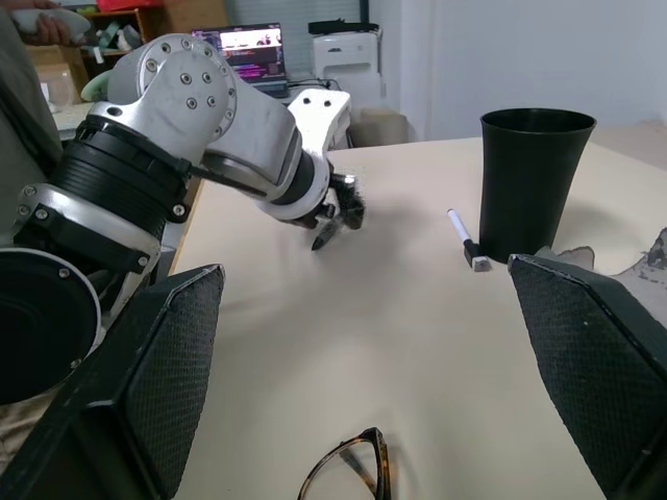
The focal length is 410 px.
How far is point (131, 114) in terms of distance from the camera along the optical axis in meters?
0.201

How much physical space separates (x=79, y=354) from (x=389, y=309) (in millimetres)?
207

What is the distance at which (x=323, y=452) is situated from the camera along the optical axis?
21.6 centimetres

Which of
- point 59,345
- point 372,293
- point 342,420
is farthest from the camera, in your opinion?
point 372,293

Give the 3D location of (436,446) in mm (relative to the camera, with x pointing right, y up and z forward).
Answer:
(56, -103, 214)

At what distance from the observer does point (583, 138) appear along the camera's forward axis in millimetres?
304

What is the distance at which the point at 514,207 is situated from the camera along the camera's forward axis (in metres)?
0.335

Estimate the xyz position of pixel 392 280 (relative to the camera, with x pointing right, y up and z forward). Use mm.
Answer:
(53, -27, 349)

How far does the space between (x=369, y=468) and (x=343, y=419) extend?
0.105 ft

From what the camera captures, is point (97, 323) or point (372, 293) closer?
point (97, 323)

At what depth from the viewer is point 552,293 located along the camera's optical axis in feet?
0.272

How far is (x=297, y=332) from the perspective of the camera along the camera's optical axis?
0.299 meters

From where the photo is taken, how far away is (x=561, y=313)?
3.14 inches

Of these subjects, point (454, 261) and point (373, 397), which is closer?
point (373, 397)

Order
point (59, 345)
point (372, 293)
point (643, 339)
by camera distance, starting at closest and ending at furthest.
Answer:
point (643, 339) → point (59, 345) → point (372, 293)

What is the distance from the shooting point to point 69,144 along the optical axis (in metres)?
0.205

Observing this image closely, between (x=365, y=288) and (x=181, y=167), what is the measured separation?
0.182 m

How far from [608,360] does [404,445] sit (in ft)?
0.563

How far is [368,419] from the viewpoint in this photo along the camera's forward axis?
0.231 m

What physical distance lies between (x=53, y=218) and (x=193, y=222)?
30.4 cm

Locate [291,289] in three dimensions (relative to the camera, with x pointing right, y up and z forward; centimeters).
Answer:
(-3.2, -3.3, 34.8)

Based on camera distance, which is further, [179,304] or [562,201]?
[562,201]

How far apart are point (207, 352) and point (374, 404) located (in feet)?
0.575
